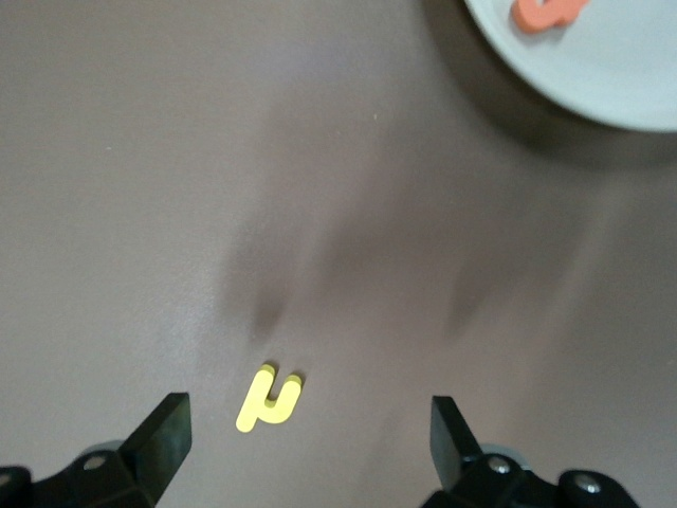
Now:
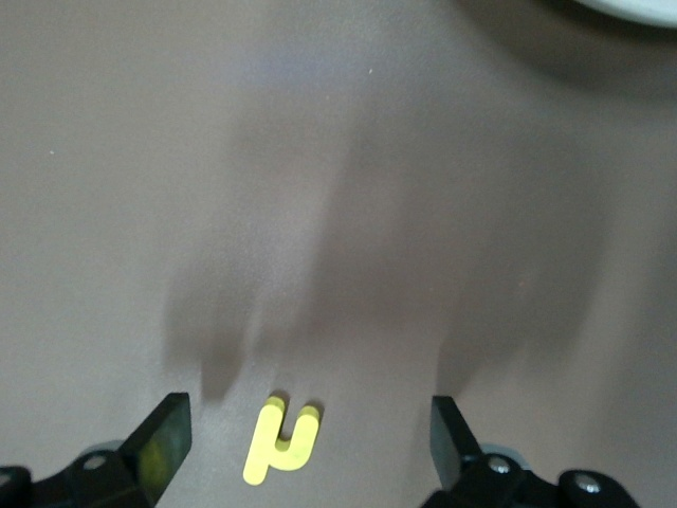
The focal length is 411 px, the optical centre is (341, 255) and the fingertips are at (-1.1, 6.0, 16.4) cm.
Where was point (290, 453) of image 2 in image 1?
[275, 410]
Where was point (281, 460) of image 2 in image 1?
[268, 415]
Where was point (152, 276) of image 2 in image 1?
[180, 258]
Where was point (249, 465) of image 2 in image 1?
[241, 415]
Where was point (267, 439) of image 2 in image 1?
[258, 397]
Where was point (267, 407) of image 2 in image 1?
[261, 372]
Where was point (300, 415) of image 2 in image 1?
[287, 381]
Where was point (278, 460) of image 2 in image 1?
[265, 415]
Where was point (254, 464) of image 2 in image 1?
[246, 415]
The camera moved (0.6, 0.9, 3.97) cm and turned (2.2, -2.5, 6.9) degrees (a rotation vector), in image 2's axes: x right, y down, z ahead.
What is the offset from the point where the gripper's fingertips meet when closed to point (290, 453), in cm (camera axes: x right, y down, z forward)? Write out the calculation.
Same point in image 1: (275, 410)
Lens distortion: small
With the camera's turn undone = (275, 410) rotated by (-2.2, 2.5, -6.9) degrees = (313, 433)
Parallax in x = 313 - 290 = 23 px
Pixels from centre = 313 - 341 = -28 px
Depth = (focal length * move right - pixels from centre * move ahead) / parallax = (411 * 0.6 - (-28) * 3.97) / 23 = (246.6 - (-111.16)) / 23 = 357.76 / 23 = 15.6 cm
Right of the camera = (x - centre x) * depth / focal length = (290 - 341) * 15.6 / 411 = -1.9 cm
Down from the camera = (y - centre y) * depth / focal length = (453 - 255) * 15.6 / 411 = 7.5 cm
From the fingertips = (right, down, depth) - fingertips = (-1.9, 7.5, 15.6) - (-1.1, 6.0, 16.4) = (-0.8, 1.5, -0.8) cm
Between the fingers? maybe
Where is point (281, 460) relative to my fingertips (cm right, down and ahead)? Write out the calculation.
Same point in image 1: (268, 415)
Lens distortion: small
With the camera's turn undone = (268, 415) rotated by (-2.2, 2.5, -6.9) degrees = (306, 439)
Parallax in x = 306 - 281 = 25 px
Pixels from centre = 306 - 341 = -35 px
Depth = (focal length * move right - pixels from centre * move ahead) / parallax = (411 * 0.6 - (-35) * 3.97) / 25 = (246.6 - (-138.95)) / 25 = 385.55 / 25 = 15.4 cm
Right of the camera = (x - centre x) * depth / focal length = (281 - 341) * 15.4 / 411 = -2.2 cm
Down from the camera = (y - centre y) * depth / focal length = (460 - 255) * 15.4 / 411 = 7.7 cm
From the fingertips = (right, down, depth) - fingertips = (-2.2, 7.7, 15.4) - (-1.1, 6.0, 16.4) = (-1.1, 1.7, -1.0) cm
Between the fingers? maybe
